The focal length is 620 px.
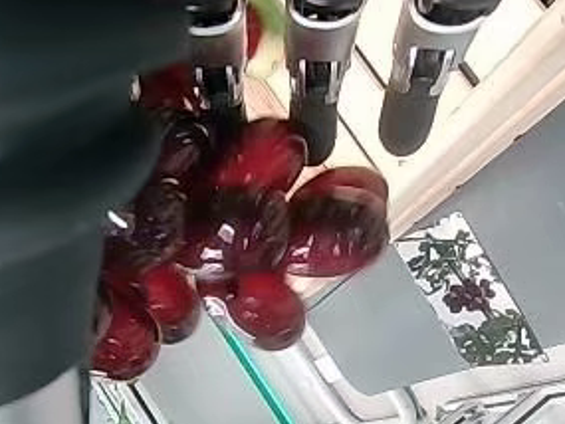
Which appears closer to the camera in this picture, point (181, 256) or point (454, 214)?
point (181, 256)

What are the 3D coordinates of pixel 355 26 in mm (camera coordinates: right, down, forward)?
(17, -42, 157)

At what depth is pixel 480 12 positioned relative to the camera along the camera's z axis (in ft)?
0.43

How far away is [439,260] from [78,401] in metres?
0.60

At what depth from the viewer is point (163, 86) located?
169mm

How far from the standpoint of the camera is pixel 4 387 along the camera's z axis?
0.06 m

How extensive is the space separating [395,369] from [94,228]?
2.508 ft

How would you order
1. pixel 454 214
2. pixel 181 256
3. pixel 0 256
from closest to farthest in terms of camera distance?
pixel 0 256, pixel 181 256, pixel 454 214

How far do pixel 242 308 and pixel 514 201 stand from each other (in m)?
0.44

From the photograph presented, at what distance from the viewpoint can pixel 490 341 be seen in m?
0.63

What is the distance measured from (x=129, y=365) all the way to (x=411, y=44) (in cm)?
10.0

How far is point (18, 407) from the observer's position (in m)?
0.07

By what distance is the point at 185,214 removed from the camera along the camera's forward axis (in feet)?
0.51

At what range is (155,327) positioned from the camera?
0.15 m

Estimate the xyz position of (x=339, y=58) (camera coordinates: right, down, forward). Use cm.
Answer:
(1.4, -3.7, 16.5)

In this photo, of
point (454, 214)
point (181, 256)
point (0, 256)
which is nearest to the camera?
point (0, 256)

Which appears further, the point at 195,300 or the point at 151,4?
the point at 195,300

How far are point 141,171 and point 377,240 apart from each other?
0.11 m

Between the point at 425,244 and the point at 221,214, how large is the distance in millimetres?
529

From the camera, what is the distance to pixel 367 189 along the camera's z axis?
0.17 m

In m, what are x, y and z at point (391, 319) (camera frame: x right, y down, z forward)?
(0.130, 0.130, 0.751)

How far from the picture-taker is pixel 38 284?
59 mm
